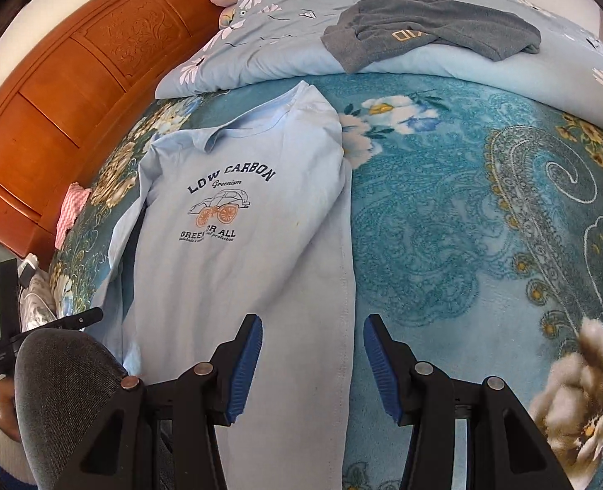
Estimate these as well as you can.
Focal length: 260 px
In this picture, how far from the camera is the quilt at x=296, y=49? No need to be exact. 35 cm
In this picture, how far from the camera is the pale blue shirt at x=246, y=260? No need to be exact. 23 cm
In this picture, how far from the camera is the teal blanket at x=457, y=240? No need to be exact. 17 cm
